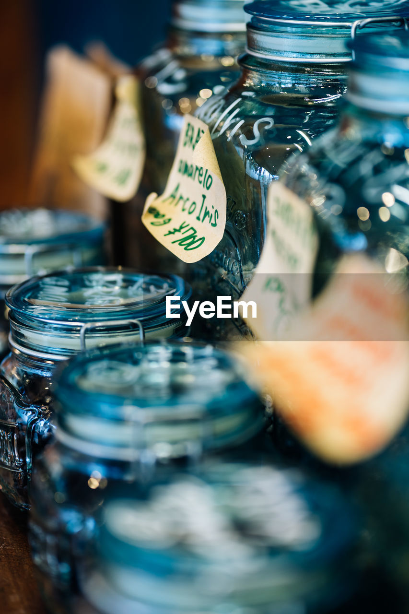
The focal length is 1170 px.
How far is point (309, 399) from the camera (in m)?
0.634
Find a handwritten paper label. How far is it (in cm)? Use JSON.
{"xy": [283, 264], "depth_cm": 65.7}
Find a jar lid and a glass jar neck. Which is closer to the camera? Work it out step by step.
Jar lid: pixel (155, 401), depth ≈ 59.9 cm
Glass jar neck: pixel (293, 76), depth ≈ 76.3 cm
Depths: 59.9 < 76.3
Closer: jar lid
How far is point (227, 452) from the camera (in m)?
0.612
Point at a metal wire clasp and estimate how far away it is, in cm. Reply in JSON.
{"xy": [110, 324], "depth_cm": 72.8}
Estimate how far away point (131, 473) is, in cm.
61.4
